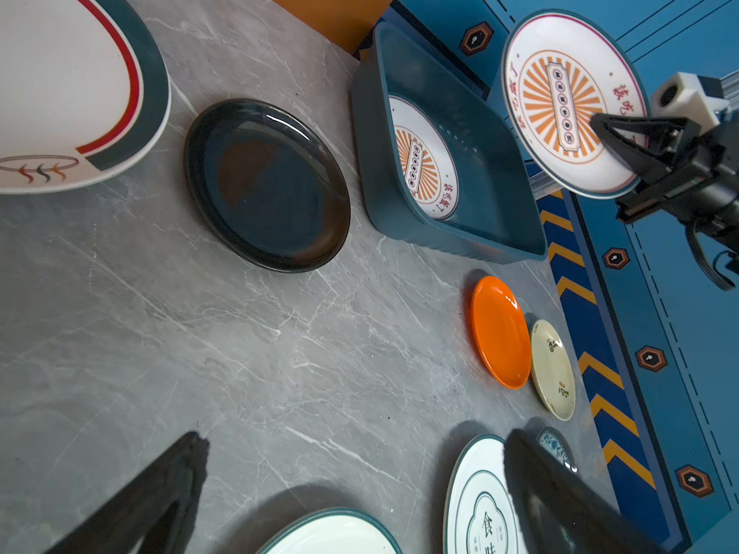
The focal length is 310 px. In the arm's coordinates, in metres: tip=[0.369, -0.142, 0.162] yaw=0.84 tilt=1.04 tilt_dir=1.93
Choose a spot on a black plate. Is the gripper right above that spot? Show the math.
Black plate: at (263, 176)
Where the gripper would land: (209, 434)
Gap right in the image: about 0.012 m
Gap up in the image: about 0.195 m
Image right, in the arm's axes = (cos(yaw), sin(yaw)) = (cos(0.84), sin(0.84)) = (0.667, 0.745)
Image up, in the arm's axes = (-sin(yaw), cos(yaw)) = (-0.745, 0.667)
Move = gap right * image right + gap up * image up = 0.012 * (0.667, 0.745) + 0.195 * (-0.745, 0.667) = (-0.137, 0.139) m
Goal = tip + move = (0.369, -0.142) + (-0.137, 0.139) = (0.232, -0.003) m
Length of the move = sqrt((-0.137)^2 + 0.139^2) = 0.195 m
Lined up (within 0.02 m)? 0.195 >= 0.02, so no
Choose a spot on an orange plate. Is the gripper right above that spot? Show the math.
Orange plate: at (500, 333)
Where the gripper would land: (209, 434)
Gap right in the image: about 0.392 m
Gap up in the image: about 0.111 m
Image right, in the arm's axes = (cos(yaw), sin(yaw)) = (cos(0.84), sin(0.84)) = (0.667, 0.745)
Image up, in the arm's axes = (-sin(yaw), cos(yaw)) = (-0.745, 0.667)
Move = gap right * image right + gap up * image up = 0.392 * (0.667, 0.745) + 0.111 * (-0.745, 0.667) = (0.179, 0.366) m
Goal = tip + move = (0.369, -0.142) + (0.179, 0.366) = (0.548, 0.224) m
Length of the move = sqrt(0.179^2 + 0.366^2) = 0.407 m
Lined up (within 0.02 m)? 0.407 >= 0.02, so no
